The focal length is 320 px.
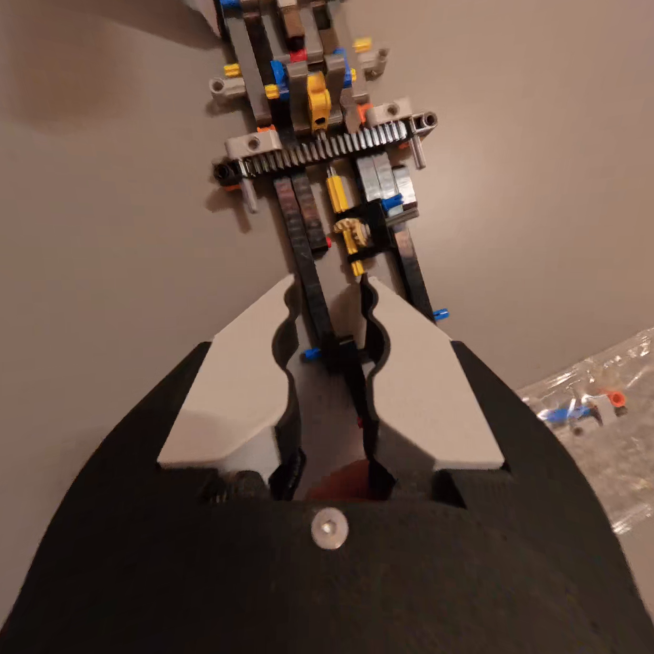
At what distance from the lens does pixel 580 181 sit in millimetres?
163

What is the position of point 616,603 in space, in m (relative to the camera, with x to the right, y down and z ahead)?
(0.041, 0.039, 0.047)

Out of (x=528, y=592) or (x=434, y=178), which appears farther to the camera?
(x=434, y=178)

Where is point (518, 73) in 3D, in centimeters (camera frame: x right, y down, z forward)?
(10.2, -13.5, 15.8)

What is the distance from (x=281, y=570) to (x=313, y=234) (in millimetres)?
126

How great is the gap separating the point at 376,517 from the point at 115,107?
0.193m

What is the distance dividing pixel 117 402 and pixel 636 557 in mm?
276

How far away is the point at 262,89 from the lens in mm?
138

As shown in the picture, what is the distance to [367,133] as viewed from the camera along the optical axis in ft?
0.452

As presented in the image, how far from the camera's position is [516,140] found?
0.523 feet

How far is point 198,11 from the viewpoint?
14.4 cm

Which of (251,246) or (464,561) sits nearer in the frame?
(464,561)

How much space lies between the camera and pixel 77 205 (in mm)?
145

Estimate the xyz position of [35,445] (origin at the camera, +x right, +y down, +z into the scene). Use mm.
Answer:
(-129, 51, 149)

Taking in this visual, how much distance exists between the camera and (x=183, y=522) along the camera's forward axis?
5.3 centimetres

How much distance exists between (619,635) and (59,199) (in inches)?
8.38

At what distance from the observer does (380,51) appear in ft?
0.469

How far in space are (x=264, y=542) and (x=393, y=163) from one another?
16.1cm

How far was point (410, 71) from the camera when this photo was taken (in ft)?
0.503

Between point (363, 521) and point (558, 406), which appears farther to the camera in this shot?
point (558, 406)

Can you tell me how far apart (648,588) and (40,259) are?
1.134ft
